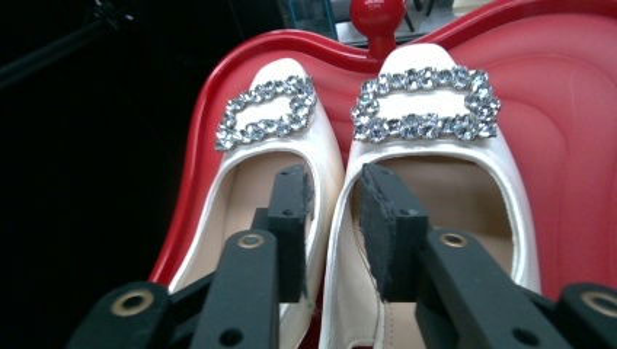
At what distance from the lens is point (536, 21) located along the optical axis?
0.554 feet

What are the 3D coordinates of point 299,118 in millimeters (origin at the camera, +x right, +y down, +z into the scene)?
(-4, -28, 159)

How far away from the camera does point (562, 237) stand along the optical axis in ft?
0.452

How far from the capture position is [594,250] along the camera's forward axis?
13.3cm

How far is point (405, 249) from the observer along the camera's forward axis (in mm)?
75

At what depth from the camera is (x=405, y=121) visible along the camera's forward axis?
0.132 metres

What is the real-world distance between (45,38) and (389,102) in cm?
109.9

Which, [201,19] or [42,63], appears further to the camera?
[201,19]

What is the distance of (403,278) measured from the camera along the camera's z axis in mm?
77

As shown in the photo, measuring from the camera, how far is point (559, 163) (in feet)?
0.474

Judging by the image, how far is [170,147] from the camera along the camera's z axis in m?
1.313

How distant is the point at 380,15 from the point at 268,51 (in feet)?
0.302

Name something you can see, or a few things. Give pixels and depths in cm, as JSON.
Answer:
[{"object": "red knob", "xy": [377, 18], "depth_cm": 17.5}]

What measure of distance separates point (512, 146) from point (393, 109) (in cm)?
6.7

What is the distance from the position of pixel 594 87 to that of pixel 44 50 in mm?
1149

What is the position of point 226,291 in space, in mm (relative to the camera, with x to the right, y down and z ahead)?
(-15, 21, 57)

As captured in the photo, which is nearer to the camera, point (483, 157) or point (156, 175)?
point (483, 157)
